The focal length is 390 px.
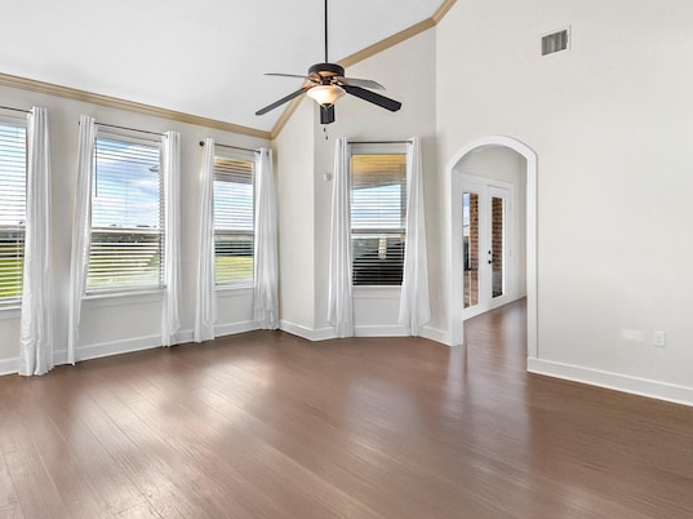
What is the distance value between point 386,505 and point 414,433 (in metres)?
0.80

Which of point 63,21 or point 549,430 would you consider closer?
point 549,430

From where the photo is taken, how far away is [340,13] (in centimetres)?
430

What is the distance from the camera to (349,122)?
16.7ft

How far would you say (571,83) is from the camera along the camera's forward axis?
362 cm

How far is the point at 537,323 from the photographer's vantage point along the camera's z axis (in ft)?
12.9

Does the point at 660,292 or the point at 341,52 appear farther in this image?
the point at 341,52

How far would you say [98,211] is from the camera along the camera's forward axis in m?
4.35

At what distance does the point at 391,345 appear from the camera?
4.89 meters

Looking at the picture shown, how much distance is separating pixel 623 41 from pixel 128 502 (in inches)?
191

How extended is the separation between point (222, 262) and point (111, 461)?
10.8 feet

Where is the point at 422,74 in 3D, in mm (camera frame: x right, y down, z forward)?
(952, -2338, 4854)

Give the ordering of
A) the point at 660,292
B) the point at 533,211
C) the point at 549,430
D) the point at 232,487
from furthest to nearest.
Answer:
the point at 533,211, the point at 660,292, the point at 549,430, the point at 232,487

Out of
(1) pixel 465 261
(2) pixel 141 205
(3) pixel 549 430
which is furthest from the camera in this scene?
(1) pixel 465 261

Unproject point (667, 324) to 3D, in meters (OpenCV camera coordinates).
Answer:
(2.62, 0.53, 3.28)

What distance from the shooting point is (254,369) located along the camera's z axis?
4.07 metres

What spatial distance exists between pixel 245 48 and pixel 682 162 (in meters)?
4.33

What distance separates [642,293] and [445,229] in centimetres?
208

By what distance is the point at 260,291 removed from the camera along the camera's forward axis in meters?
5.66

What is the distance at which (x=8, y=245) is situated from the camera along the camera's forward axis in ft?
12.5

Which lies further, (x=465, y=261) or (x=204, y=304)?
(x=465, y=261)

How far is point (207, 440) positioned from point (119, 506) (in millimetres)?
684

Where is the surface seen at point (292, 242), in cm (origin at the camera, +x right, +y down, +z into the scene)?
(-78, -26, 553)
